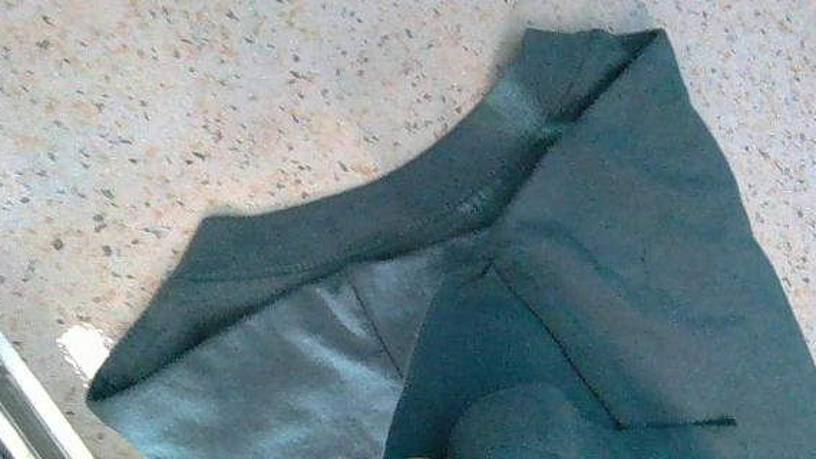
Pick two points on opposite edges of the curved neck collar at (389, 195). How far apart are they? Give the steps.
Physical size: about 24.0 cm
Edges: (103, 363), (653, 42)
Size in the image = sqrt((653 - 103)^2 + (363 - 42)^2) = 637 px
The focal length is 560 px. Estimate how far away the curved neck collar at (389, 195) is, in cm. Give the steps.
Distance from the camera = focal length * physical size / size in the image = 560 * 24.0 / 637 = 21.1 cm
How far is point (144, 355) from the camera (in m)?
0.189
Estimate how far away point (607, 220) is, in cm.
21.6
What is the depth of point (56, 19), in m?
0.190
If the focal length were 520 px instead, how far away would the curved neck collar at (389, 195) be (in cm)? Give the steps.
Distance from the camera = focal length * physical size / size in the image = 520 * 24.0 / 637 = 19.6 cm
